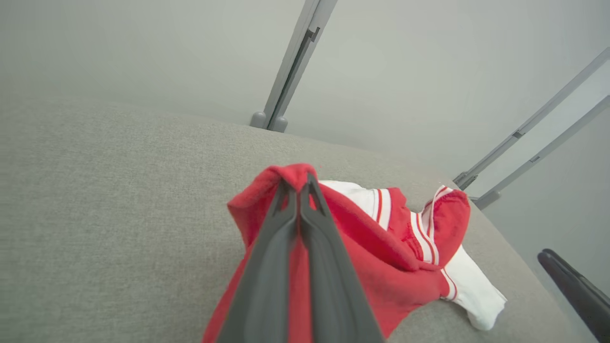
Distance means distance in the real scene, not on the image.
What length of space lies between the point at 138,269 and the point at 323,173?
254 mm

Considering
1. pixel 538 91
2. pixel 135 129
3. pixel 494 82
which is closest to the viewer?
pixel 135 129

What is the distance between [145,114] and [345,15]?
486mm

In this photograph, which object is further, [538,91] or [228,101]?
[538,91]

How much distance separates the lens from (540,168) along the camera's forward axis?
933mm

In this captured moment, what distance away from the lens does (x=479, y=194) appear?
1.13 meters

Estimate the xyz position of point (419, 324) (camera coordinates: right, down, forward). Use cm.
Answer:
(12.4, 16.7, 24.4)

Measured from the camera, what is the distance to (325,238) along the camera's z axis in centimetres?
7.1

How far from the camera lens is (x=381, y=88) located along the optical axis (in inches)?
27.76

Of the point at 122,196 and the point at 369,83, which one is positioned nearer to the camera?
the point at 122,196

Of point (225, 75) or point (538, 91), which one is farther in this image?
point (538, 91)

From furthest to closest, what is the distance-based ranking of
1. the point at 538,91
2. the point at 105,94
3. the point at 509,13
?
1. the point at 538,91
2. the point at 509,13
3. the point at 105,94

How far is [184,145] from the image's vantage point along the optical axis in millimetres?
291

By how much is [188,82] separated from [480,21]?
2.609ft

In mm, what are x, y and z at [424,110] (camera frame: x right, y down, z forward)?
(420, -198, 802)

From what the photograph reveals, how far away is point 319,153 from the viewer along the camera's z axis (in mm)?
414

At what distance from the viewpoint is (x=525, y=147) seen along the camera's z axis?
0.95m

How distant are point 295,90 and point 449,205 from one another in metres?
0.48

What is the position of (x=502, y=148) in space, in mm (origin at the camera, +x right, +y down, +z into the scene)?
(884, -87, 1007)

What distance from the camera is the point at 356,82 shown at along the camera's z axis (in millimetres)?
674

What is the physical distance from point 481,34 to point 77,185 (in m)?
0.93

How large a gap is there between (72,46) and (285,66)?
1.497 ft

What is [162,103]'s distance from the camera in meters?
0.58
